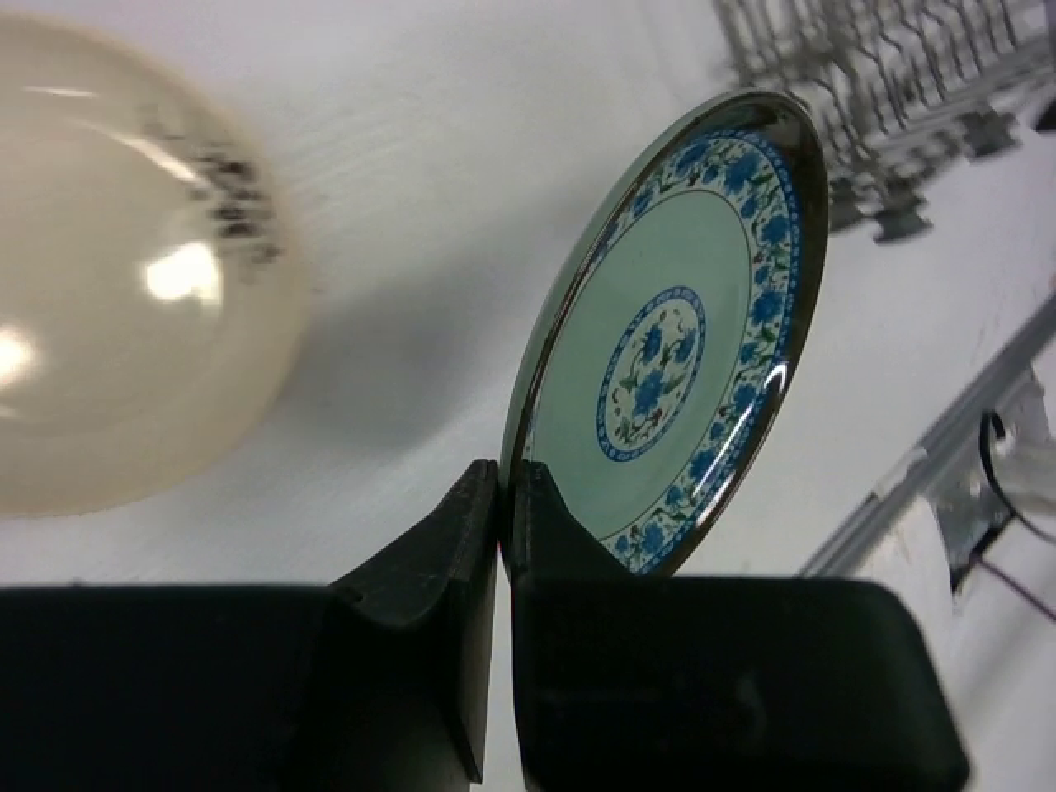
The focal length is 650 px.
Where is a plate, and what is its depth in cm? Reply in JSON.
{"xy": [155, 292], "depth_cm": 24.5}
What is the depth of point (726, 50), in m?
0.380
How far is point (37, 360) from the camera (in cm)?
22.8
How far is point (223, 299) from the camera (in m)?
0.257
